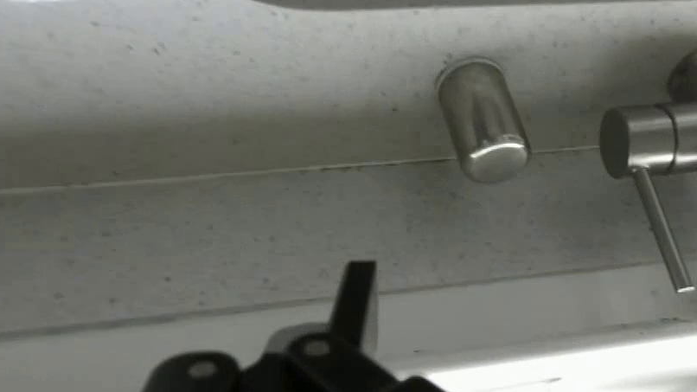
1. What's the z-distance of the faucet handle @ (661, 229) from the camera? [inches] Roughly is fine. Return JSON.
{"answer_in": 13}
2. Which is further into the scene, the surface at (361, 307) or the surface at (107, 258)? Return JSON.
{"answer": "surface at (107, 258)"}
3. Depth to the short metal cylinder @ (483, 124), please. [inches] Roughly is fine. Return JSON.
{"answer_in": 14}
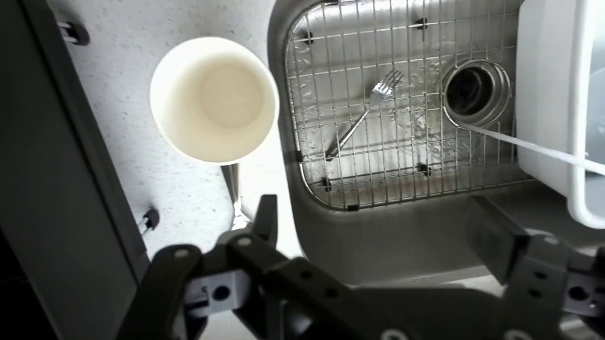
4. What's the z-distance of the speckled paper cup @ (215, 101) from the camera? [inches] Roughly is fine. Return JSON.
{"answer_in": 14}
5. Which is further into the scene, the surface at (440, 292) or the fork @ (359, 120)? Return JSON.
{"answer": "fork @ (359, 120)"}
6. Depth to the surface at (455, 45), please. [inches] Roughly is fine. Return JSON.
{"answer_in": 23}
